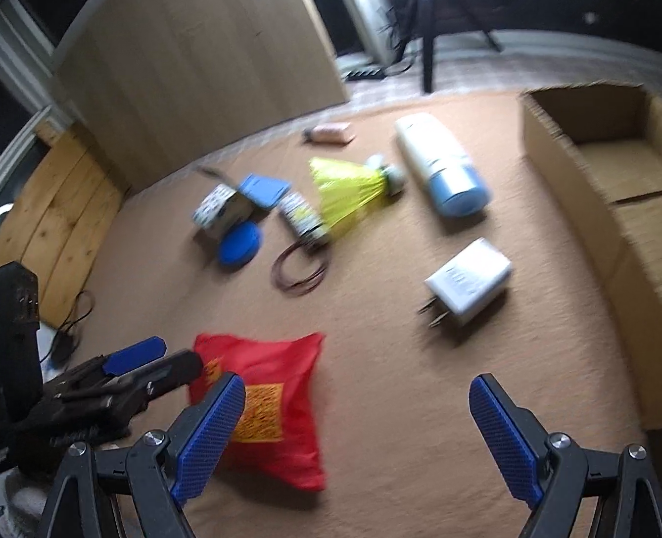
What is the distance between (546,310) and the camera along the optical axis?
0.524 feet

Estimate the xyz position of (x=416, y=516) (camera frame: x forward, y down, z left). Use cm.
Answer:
(13.1, 14.6, -4.8)

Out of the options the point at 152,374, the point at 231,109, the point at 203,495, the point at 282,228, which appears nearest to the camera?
the point at 152,374

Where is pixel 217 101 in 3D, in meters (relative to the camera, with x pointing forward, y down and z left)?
(0.424, -0.277, 0.191)

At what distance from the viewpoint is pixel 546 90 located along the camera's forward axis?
172 millimetres

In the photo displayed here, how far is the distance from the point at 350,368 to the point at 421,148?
0.190m

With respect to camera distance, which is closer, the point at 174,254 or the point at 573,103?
the point at 573,103

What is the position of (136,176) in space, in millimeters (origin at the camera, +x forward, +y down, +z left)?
(583, -222, 456)

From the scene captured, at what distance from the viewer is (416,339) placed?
191mm

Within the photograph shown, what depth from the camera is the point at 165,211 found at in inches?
18.63

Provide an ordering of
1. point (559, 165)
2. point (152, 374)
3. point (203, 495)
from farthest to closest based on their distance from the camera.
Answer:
point (203, 495) → point (559, 165) → point (152, 374)

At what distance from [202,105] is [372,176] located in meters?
0.375

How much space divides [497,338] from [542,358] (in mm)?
33

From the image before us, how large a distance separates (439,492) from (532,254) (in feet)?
0.559

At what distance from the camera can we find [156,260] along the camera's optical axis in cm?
40.0

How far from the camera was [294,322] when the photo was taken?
0.239 m

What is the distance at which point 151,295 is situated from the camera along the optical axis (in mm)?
362

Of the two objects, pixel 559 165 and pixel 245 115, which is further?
pixel 245 115

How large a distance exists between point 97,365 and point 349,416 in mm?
200

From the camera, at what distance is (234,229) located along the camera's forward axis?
31.7 cm

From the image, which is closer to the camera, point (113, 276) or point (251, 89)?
point (251, 89)

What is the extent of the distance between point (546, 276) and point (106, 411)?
26.5cm

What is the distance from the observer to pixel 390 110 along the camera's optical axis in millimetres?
338
